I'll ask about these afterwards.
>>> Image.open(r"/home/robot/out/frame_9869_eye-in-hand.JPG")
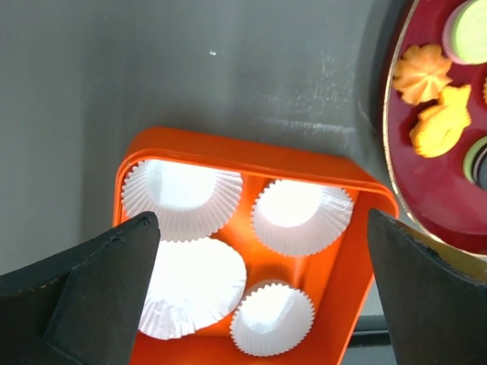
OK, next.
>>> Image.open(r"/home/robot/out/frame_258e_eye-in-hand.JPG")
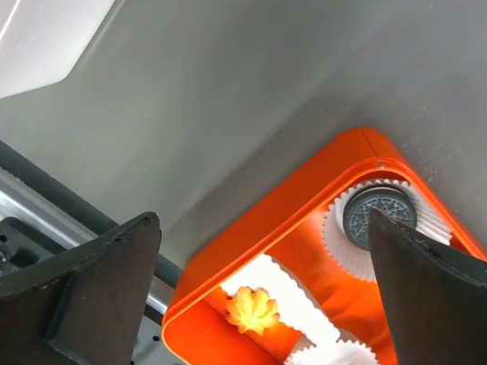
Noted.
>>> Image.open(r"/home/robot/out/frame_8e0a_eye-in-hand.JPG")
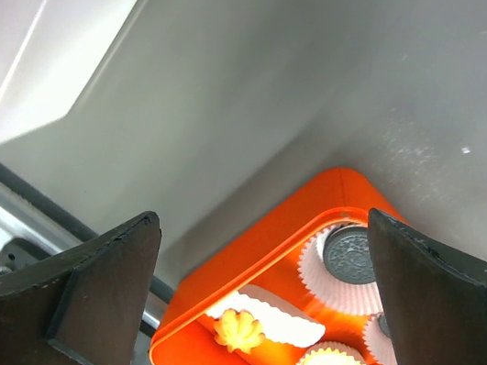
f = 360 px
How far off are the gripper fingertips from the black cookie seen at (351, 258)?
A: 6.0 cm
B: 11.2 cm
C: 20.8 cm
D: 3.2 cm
B: 11.2 cm
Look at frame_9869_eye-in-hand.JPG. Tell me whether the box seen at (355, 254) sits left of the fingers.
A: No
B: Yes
A: No
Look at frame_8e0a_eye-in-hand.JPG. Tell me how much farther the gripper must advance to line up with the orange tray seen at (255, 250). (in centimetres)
2.2 cm
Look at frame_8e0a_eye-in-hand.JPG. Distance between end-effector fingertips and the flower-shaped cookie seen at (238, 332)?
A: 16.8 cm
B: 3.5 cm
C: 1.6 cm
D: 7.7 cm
A: 16.8 cm
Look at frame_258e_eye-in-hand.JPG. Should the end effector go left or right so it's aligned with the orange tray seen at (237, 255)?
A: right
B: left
B: left
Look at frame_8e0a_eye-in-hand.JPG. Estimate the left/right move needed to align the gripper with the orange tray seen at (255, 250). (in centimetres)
Left 0.4 cm
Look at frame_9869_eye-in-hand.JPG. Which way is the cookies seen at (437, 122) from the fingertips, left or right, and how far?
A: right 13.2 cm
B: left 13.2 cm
A: right 13.2 cm
